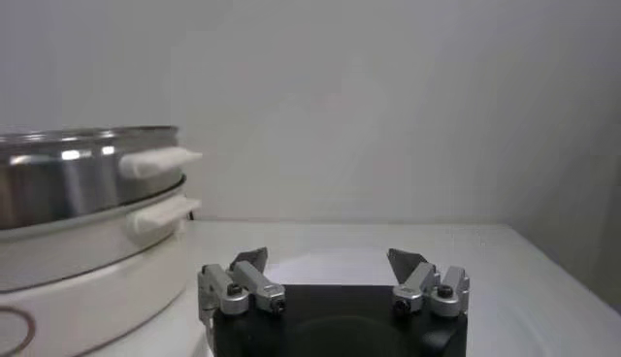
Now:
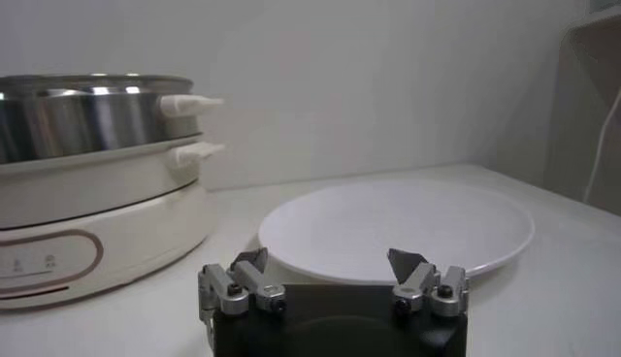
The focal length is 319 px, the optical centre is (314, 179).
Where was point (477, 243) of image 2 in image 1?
out of view
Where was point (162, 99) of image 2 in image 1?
[123, 161]
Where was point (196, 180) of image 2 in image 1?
[169, 237]
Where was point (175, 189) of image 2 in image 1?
[136, 253]
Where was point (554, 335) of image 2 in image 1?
out of view
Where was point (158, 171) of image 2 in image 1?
[114, 237]
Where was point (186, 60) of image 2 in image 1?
[200, 86]
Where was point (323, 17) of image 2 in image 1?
[346, 50]
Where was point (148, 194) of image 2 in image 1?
[100, 263]
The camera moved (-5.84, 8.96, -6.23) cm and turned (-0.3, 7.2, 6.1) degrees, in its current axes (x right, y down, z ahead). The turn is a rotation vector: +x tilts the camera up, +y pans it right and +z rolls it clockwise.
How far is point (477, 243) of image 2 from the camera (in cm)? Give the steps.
Match in image 1: out of view, so can't triangulate
Depth ≈ 33.8 cm
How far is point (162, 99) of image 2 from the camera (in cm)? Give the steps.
Match in image 1: (123, 161)
Lens distortion: small
With the camera's turn undone = (123, 161) rotated by (0.3, -7.2, -6.1) degrees = (63, 182)
Shift in x = 63 - 162 = -99 px
Pixels from centre = 63 - 314 = -251 px
Depth = (focal length * move right - pixels from centre * move ahead) / shift = (319 * (-5.84) - (-251) * (-6.23)) / (-99) = (-1862.96 - 1563.73) / (-99) = -3426.69 / (-99) = 34.6 cm
